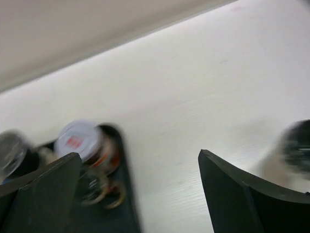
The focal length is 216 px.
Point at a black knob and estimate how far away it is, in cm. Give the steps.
Location: (303, 148)
Edges: (298, 121), (298, 173)
Size in the image = 173 - 121 = 52 px
True size ≈ 5.3 cm
Depth = focal length * true size / size in the image = 216 * 5.3 / 52 = 22.0 cm
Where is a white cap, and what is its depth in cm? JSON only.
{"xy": [77, 140], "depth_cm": 28.8}
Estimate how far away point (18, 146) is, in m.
0.260
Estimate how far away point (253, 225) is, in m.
0.073
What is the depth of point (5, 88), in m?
0.521
